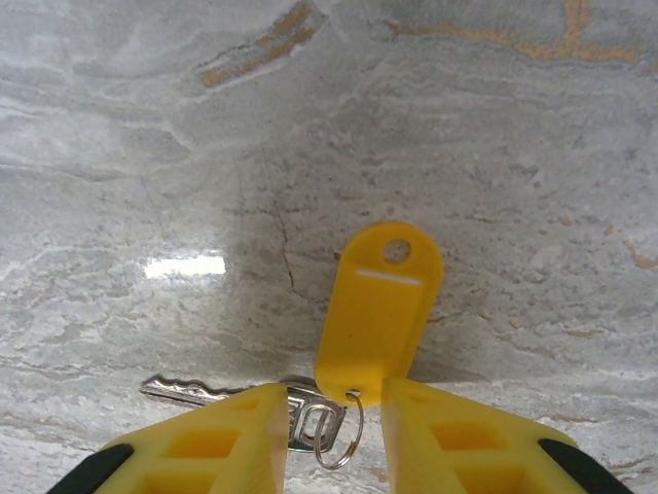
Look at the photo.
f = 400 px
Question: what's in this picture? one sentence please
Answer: a yellow plastic key tag with a silver key on a metal ring lies on a grey marbled surface, with yellow gripper fingers at the bottom edge.

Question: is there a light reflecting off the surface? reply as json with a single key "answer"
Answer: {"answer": "yes"}

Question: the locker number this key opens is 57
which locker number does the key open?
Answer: locker 57

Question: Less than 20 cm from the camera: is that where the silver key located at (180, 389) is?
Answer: yep

